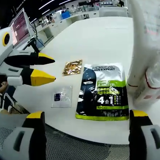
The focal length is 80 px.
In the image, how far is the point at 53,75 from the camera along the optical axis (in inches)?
10.44

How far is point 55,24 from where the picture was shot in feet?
6.760

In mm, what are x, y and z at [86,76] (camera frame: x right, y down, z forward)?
(19, -10, 211)

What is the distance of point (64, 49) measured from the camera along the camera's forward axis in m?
0.361

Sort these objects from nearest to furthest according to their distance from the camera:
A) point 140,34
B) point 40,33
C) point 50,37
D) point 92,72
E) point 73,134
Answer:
point 140,34 < point 73,134 < point 92,72 < point 40,33 < point 50,37

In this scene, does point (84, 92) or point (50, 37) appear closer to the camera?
point (84, 92)

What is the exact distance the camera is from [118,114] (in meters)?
0.129

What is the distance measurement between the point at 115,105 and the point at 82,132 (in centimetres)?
9.1

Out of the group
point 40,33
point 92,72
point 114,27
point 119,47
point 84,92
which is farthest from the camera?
point 40,33

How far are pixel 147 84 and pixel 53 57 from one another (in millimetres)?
366

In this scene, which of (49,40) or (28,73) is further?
(49,40)

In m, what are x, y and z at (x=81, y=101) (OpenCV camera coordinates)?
(0.003, 0.050, 0.175)

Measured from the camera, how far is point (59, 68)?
27.8 cm

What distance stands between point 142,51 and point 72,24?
37.77 inches

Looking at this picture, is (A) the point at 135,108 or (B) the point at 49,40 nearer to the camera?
(A) the point at 135,108

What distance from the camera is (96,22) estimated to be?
1.814 ft

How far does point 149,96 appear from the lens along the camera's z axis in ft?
0.263

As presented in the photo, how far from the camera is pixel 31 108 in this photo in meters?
0.213

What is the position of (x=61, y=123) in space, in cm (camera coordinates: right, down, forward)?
(-4.5, 10.5, 15.7)

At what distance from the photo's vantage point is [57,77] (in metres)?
0.251

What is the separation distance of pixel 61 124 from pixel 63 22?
2.762 meters

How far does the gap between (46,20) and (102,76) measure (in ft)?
13.984

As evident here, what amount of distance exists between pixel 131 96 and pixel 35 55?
0.247 m
